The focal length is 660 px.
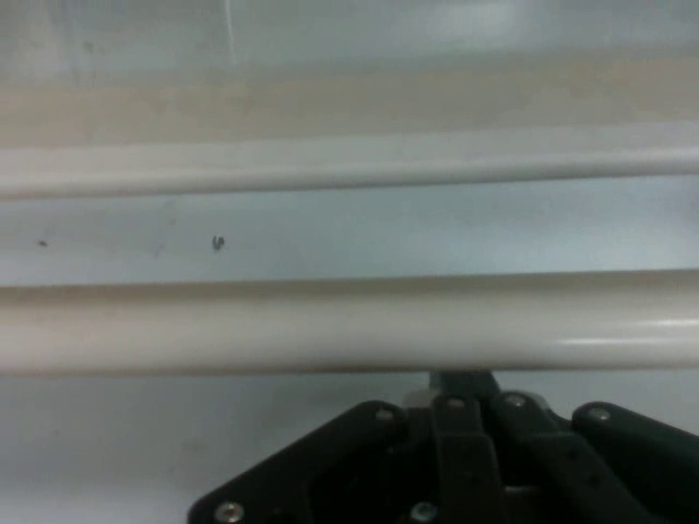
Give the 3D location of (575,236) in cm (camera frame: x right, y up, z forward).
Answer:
(9.3, 1.0, 27.5)

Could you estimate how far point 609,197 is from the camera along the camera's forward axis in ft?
0.91

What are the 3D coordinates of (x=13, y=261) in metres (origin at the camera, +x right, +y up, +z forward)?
(-0.151, 0.000, 0.299)

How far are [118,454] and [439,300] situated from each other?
0.589ft

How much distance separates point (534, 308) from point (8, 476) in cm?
23.1

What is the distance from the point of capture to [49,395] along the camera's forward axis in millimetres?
277

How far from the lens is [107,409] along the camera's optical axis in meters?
0.27

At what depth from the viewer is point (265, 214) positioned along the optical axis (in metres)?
0.29

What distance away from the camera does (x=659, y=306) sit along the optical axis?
0.14m

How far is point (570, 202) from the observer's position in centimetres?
28.0

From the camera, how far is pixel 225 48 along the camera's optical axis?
1.057 feet

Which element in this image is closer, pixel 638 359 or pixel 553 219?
pixel 638 359

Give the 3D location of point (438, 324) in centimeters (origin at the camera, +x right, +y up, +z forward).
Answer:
(1.9, -1.4, 14.3)

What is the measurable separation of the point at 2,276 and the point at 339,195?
0.15 metres

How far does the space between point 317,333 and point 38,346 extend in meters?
0.06

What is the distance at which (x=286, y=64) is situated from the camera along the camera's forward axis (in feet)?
1.04

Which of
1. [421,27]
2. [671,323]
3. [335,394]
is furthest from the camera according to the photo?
[421,27]

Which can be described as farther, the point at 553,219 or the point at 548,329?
the point at 553,219

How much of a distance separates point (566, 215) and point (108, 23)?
23.9 cm

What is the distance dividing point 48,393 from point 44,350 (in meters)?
0.15

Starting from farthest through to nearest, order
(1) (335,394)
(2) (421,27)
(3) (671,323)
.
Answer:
(2) (421,27) → (1) (335,394) → (3) (671,323)

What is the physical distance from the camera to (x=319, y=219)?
0.29 m

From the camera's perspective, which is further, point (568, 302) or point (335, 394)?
point (335, 394)
